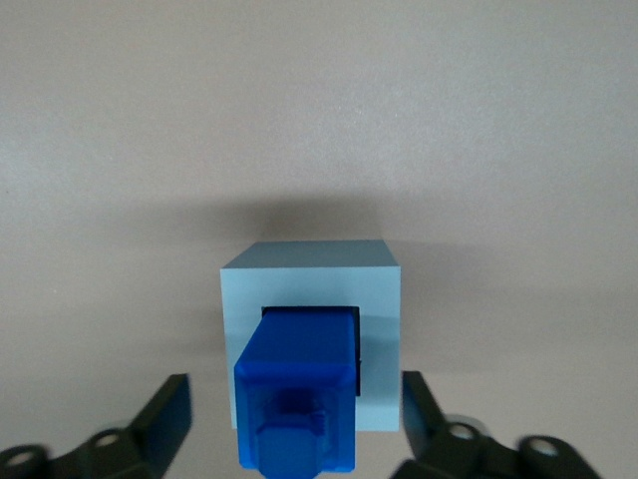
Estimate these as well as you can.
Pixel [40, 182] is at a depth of 11 in.
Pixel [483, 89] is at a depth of 10 in.
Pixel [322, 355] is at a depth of 6 in.
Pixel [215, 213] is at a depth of 10 in.
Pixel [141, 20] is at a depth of 10 in.
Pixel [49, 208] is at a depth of 11 in.
